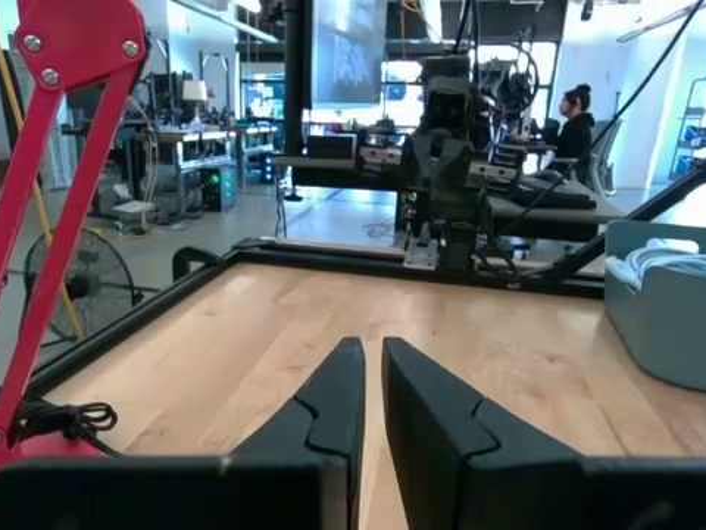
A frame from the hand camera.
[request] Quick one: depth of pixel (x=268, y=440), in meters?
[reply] Approximately 0.061 m
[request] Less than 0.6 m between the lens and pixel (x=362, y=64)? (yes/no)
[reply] No
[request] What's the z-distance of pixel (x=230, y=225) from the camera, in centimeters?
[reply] Approximately 481.6 cm
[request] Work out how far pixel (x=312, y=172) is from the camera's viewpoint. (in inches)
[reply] Approximately 44.9 in
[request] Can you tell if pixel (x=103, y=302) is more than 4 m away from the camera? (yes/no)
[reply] No
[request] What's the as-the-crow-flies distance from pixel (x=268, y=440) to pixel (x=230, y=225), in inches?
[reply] Approximately 194.3 in
